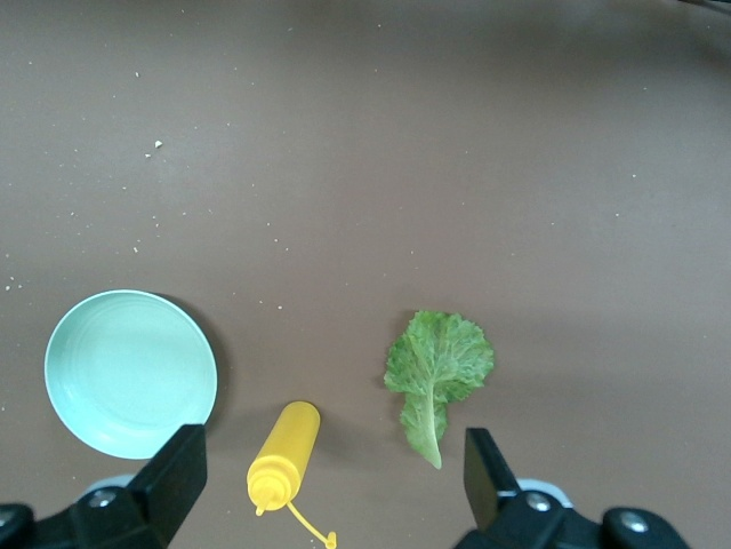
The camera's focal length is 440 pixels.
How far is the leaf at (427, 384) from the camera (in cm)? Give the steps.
Real span: about 14.3 cm
Edges: (404, 429), (462, 317)
Apparent span = sqrt((462 - 404)^2 + (429 - 317)^2) = 126 px
Depth = focal length * real span / apparent span = 440 * 14.3 / 126 = 49.9 cm
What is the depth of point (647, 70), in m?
0.47
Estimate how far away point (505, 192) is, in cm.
48.9
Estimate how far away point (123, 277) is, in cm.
51.1
